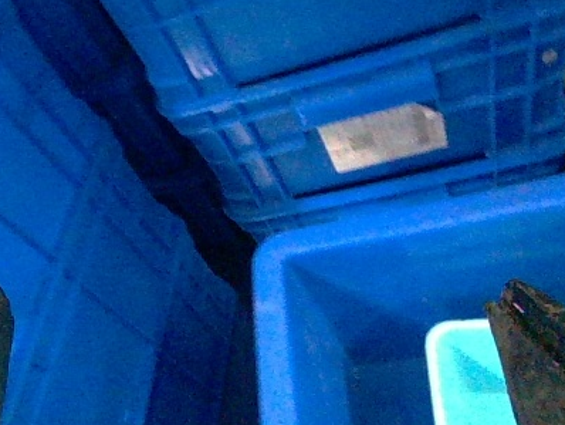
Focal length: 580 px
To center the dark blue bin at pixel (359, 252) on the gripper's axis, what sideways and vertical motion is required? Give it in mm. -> Right 75 mm; down 117 mm.
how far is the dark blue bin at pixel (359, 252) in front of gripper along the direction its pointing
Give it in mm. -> 168 mm.
